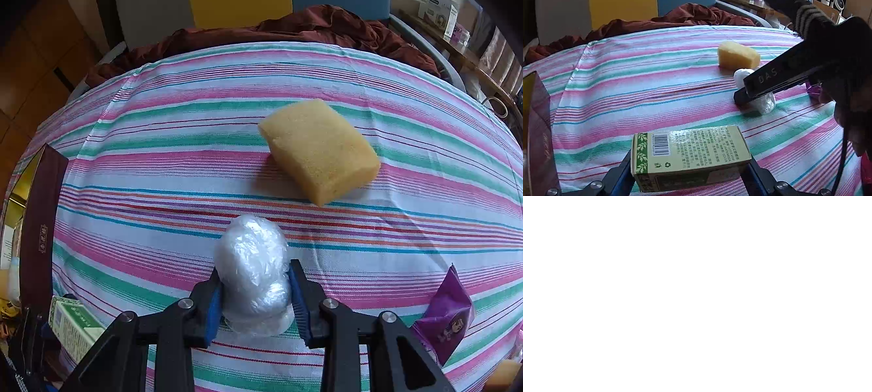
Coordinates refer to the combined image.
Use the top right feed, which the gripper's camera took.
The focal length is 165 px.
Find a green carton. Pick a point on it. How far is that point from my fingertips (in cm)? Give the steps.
Where the fingertips would meet: at (688, 149), depth ≈ 13.1 cm
Green carton: at (689, 156), depth ≈ 9.0 cm
Ahead = object depth - fingertip depth = 9.0 - 13.1 = -4.1 cm
Right of the fingertips ≈ 0.1 cm
Down from the fingertips ≈ -0.7 cm
Total distance = sqrt(ahead^2 + right^2 + down^2) = sqrt((-4.1)^2 + 0.1^2 + (-0.7)^2) = 4.2 cm
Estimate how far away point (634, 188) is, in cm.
12.3
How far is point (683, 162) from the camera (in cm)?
8.6
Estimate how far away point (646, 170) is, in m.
0.080
